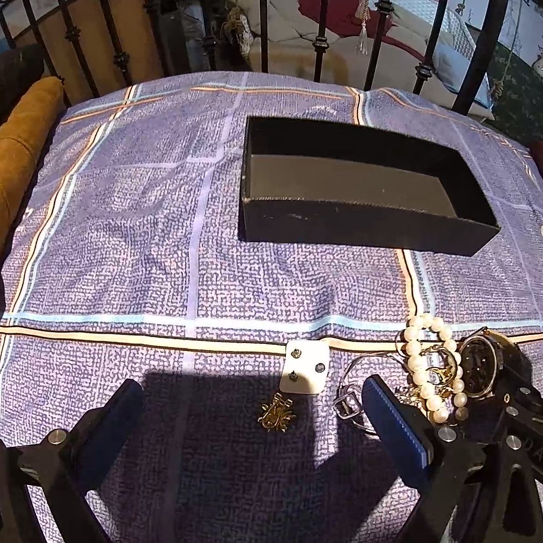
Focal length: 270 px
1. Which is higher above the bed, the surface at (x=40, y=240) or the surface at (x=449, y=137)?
the surface at (x=449, y=137)
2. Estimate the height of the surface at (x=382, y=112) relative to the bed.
1 inch
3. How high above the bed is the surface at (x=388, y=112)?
1 inch
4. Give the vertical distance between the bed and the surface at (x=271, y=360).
0 inches
